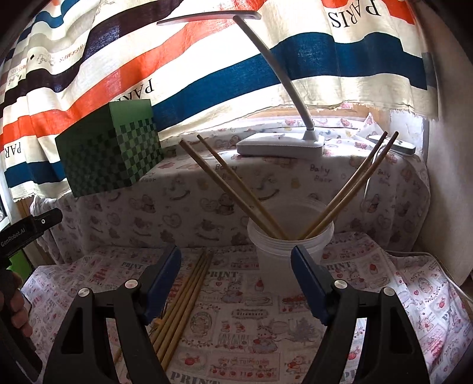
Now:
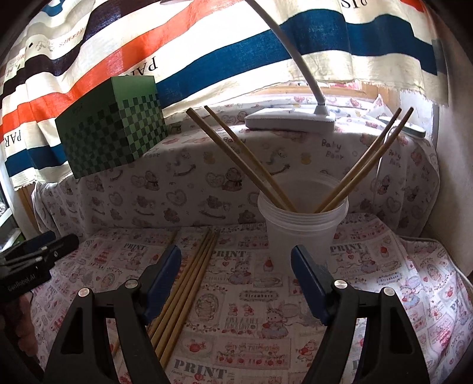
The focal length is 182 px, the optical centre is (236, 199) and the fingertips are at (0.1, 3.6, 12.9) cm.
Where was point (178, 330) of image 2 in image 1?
[174, 344]
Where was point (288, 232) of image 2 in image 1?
[276, 257]
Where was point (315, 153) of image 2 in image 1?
[304, 178]
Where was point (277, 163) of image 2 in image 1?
[267, 188]
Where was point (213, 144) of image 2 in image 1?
[205, 172]
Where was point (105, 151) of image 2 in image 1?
[103, 174]
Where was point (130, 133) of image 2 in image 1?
[128, 158]
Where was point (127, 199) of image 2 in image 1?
[124, 220]
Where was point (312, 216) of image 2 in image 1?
[297, 242]
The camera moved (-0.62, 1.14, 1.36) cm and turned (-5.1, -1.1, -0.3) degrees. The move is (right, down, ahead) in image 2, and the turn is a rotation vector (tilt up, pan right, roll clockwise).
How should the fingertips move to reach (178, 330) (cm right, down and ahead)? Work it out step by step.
Same point in image 1: (174, 344)
Lens distortion: too large to triangulate
Depth ~ 15.3 cm
Right of the camera ~ -6.3 cm
Down from the camera ~ 14.3 cm
From the fingertips = (right, down, depth) - fingertips = (-6.3, 14.3, 15.3) - (0.1, 3.6, 12.9) = (-6.4, 10.7, 2.4) cm
Between the fingers? no
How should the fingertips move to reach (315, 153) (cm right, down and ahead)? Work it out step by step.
Same point in image 1: (304, 178)
Lens distortion: small
Corrected for the turn = (304, 178) rotated by (5.1, 1.1, 0.3) degrees = (309, 162)
Disparity in y = 162 - 153 = 9 px, too small to triangulate
Depth ~ 22.6 cm
Right of the camera ~ 10.8 cm
Down from the camera ~ -6.2 cm
From the fingertips = (right, down, depth) - fingertips = (10.8, -6.2, 22.6) - (0.1, 3.6, 12.9) = (10.7, -9.8, 9.7) cm
Between the fingers? no
